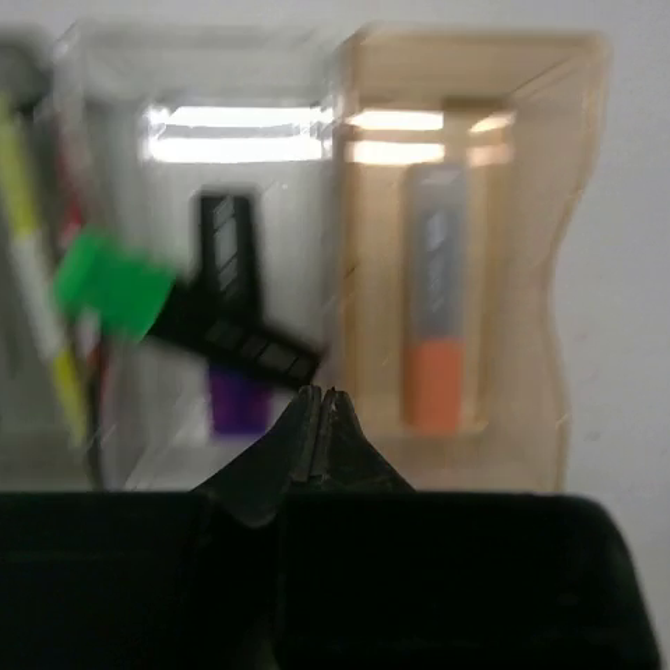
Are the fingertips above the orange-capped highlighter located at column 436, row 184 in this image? No.
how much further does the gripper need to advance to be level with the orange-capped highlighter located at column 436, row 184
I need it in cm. That'd be 11.7 cm.
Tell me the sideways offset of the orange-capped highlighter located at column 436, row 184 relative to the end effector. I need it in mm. Roughly 44 mm to the right.
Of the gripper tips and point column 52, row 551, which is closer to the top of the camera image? The gripper tips are nearer the top of the camera image than point column 52, row 551.
